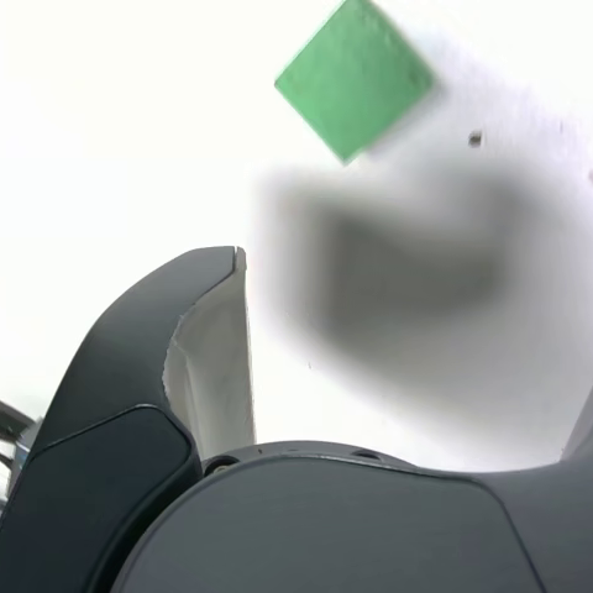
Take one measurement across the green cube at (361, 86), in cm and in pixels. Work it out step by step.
Physical size ≈ 4.0 cm
Opposite edges: (315, 35), (394, 123)
Apparent size = √((394 − 315)² + (123 − 35)²) = 118 px
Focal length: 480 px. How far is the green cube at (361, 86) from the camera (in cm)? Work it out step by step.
Distance = focal length × physical size ÷ apparent size = 480 × 4.0 ÷ 118 = 16.3 cm
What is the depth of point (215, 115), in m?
0.23
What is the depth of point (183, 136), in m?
0.24
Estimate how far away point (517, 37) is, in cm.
17.7
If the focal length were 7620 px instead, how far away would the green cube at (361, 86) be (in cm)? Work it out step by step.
Distance = focal length × physical size ÷ apparent size = 7620 × 4.0 ÷ 118 = 258.3 cm
